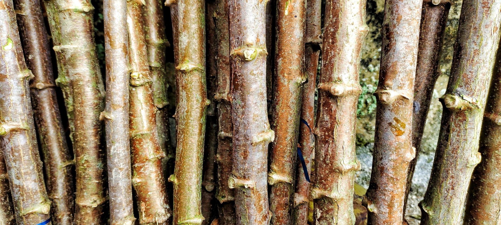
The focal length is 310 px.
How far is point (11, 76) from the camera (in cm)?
23.5
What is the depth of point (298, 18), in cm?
24.3
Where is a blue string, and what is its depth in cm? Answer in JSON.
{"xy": [303, 164], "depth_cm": 27.6}
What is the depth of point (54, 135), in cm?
28.1
